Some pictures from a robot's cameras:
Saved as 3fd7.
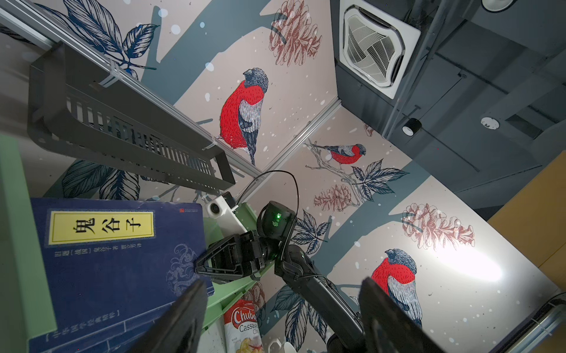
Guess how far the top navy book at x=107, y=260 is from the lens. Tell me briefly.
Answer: Its depth is about 8.3 in.
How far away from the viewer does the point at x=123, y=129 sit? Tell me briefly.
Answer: That's 14.3 in.
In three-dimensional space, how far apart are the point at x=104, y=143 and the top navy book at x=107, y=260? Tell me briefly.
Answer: Best guess: 5.8 in.
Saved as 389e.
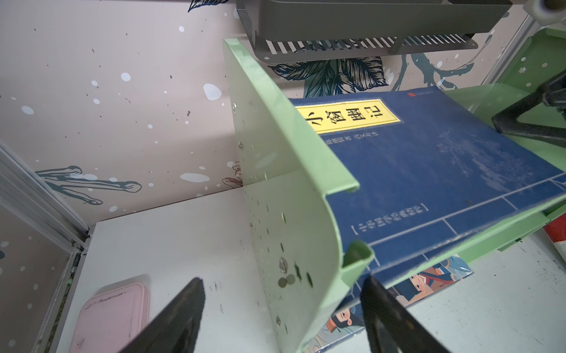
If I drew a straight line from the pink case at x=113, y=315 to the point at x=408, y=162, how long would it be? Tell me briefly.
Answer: roughly 17.3 in
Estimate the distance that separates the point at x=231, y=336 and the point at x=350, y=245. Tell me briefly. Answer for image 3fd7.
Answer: About 20.9 in.
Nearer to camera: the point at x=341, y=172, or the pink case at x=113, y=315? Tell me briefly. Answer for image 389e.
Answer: The point at x=341, y=172 is closest.
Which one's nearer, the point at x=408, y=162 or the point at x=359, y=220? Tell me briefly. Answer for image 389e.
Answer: It looks like the point at x=359, y=220 is nearer.
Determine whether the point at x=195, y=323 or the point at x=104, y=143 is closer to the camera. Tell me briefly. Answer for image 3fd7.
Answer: The point at x=195, y=323, it seems.
